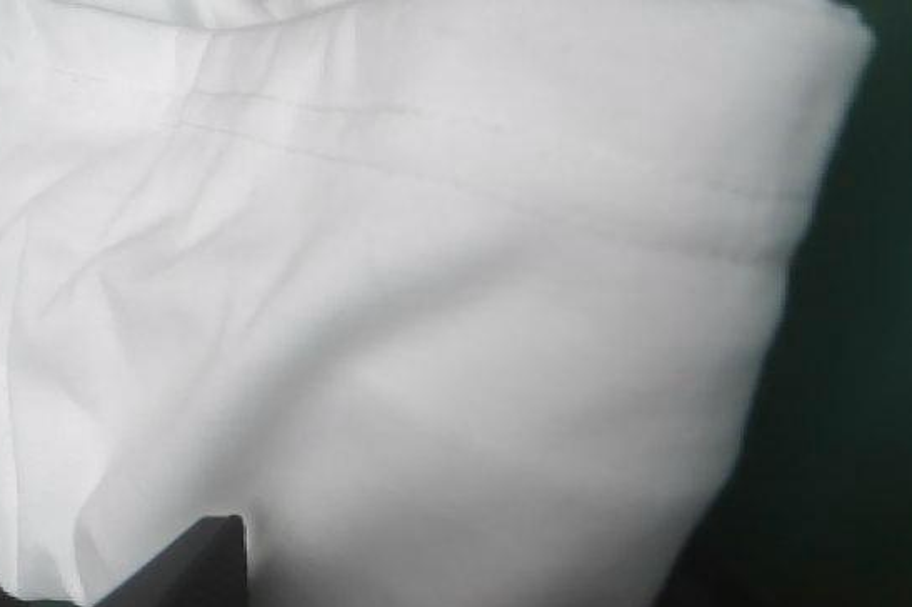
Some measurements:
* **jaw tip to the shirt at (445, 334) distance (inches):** 1.6
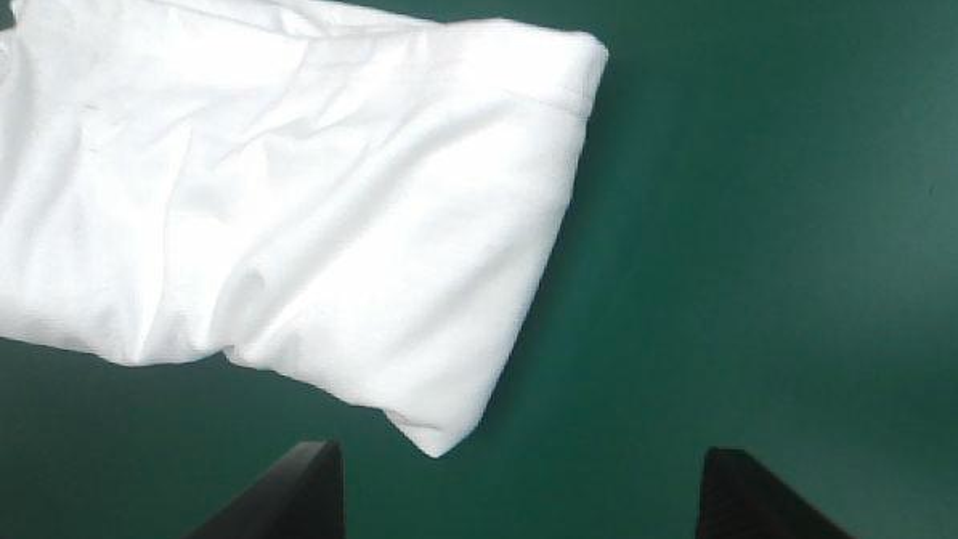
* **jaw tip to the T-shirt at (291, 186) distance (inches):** 7.2
